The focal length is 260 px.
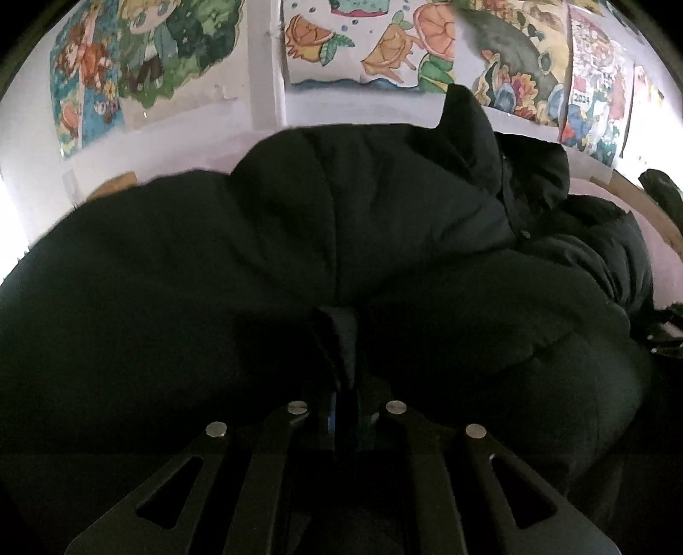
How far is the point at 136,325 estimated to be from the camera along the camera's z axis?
0.10 meters

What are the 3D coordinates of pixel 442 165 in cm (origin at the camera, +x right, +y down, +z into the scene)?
(9.3, -11.4, 21.1)

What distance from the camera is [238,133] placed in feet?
1.13

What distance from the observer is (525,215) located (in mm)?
220

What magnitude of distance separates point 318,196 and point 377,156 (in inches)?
2.73

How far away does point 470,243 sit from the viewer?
174 mm

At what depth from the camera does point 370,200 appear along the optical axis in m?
0.17

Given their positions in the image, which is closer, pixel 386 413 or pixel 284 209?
pixel 386 413

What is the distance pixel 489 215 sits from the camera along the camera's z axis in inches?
7.93

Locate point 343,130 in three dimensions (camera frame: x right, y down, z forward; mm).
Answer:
(1, -131, 190)

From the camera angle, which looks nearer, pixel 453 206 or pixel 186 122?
pixel 453 206

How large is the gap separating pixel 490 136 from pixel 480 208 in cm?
9.3

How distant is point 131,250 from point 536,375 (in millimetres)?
233

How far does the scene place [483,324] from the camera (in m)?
0.12

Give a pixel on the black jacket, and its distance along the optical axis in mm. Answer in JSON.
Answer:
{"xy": [341, 255], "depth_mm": 148}

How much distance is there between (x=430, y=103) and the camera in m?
0.33

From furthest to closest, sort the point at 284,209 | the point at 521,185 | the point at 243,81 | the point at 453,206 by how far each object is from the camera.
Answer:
the point at 243,81, the point at 521,185, the point at 453,206, the point at 284,209

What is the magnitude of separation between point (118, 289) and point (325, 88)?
0.37 metres
